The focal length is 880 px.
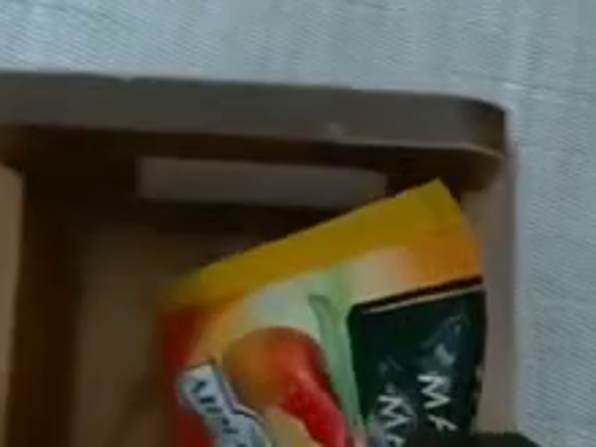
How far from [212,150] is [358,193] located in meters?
0.030

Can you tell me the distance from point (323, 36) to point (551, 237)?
0.062 meters

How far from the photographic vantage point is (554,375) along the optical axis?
0.169 m

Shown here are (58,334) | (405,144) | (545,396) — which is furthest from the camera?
(545,396)

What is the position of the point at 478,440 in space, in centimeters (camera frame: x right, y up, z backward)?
(2.0, -2.4, -9.5)

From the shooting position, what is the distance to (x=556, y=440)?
0.166 metres

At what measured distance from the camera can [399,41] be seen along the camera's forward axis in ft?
0.606

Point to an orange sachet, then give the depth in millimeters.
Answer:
(323,418), 114 millimeters

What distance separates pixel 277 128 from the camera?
113 mm

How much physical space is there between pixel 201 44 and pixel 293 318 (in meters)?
0.085

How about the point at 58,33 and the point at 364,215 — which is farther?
the point at 58,33

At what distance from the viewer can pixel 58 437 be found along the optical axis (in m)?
0.148

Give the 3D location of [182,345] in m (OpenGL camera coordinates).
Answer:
(-0.016, -0.018, -0.127)

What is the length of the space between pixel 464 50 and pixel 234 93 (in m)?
0.085

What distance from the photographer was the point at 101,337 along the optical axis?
161 mm

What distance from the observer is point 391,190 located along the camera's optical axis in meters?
0.128

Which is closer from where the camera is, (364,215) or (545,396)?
(364,215)

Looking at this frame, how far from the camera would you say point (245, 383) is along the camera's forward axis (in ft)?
0.391
